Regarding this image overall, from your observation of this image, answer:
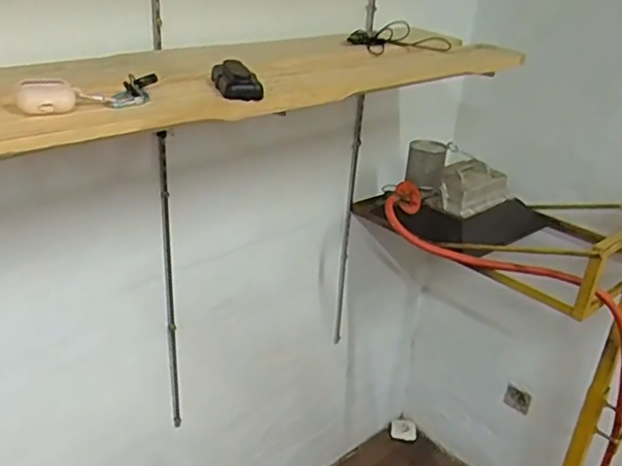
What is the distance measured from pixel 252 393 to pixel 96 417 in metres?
0.48

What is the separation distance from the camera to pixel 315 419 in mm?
1831

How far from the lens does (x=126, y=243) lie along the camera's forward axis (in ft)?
3.70

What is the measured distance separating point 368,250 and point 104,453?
77.6cm

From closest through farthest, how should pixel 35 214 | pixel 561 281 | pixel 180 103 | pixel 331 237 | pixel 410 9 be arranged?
pixel 180 103
pixel 35 214
pixel 561 281
pixel 410 9
pixel 331 237

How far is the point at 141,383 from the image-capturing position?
4.310 feet

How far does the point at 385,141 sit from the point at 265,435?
0.89m

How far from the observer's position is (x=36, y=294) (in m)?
1.07

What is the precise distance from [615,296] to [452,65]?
0.57 metres

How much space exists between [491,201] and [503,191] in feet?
0.15

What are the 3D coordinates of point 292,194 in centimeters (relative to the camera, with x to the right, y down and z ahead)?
(-4.4, -9.0, 144.2)

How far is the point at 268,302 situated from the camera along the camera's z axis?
1.56m

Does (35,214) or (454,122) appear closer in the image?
(35,214)

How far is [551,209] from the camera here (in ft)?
4.92

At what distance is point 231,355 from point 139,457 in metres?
0.32

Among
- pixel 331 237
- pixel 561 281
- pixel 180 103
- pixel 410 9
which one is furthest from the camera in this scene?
pixel 331 237

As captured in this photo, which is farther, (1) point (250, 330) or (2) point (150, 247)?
(1) point (250, 330)

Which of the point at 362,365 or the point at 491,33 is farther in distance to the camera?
the point at 362,365

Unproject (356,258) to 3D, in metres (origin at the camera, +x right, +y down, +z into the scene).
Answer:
(0.115, 0.066, 1.588)

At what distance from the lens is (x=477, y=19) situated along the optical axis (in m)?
1.59

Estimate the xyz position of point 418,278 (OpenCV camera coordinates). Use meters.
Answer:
(0.327, 0.139, 1.891)

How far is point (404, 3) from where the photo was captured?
1.33 meters

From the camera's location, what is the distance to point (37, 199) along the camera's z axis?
3.269ft
